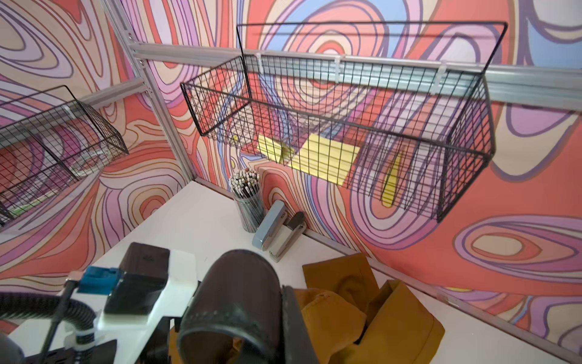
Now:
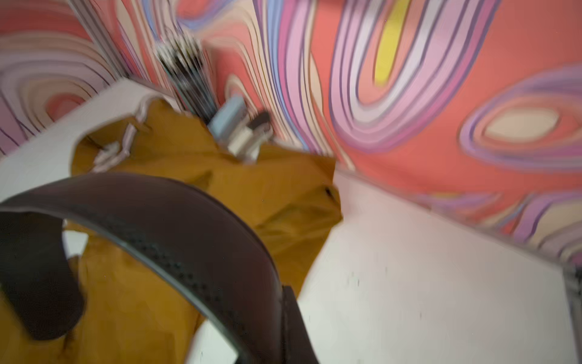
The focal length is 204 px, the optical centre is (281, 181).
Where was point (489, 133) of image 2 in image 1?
[474, 247]
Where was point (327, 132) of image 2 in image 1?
[350, 231]
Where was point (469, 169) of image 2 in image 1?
[471, 272]
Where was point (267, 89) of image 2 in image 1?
[303, 200]
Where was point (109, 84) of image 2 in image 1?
[182, 186]
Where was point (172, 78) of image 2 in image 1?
[237, 197]
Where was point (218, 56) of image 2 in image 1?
[265, 174]
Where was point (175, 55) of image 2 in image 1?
[244, 187]
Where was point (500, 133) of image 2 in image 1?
[485, 249]
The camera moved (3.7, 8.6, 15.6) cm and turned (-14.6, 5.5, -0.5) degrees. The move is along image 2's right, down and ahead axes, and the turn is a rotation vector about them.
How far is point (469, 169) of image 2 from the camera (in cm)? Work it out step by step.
Same point in image 1: (471, 272)
Lens distortion: small, but non-square pixels can throw off triangulation
Estimated depth: about 36.0 cm
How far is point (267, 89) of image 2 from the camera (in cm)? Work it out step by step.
Same point in image 1: (303, 200)
Lens distortion: small, but non-square pixels can throw off triangulation
Estimated depth: about 46.3 cm
